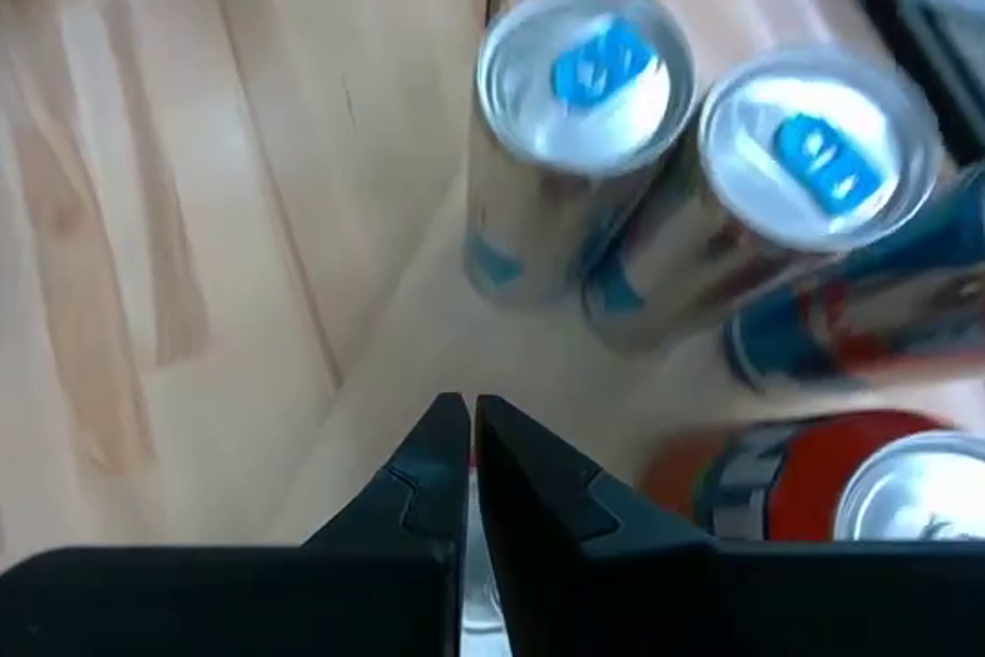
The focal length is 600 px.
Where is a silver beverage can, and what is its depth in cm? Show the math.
Pixel: (584, 79)
Opposite edges: (471, 148), (661, 156)
Span in pixels = sqrt((661 - 471)^2 + (156 - 148)^2) = 190 px
True span: about 4.8 cm
Distance from the camera = focal length * true span / span in pixels = 600 * 4.8 / 190 = 15.2 cm
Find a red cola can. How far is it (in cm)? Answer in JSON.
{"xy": [869, 475], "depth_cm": 13.3}
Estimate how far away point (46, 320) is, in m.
0.325
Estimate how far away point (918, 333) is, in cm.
15.8
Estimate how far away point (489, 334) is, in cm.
26.4
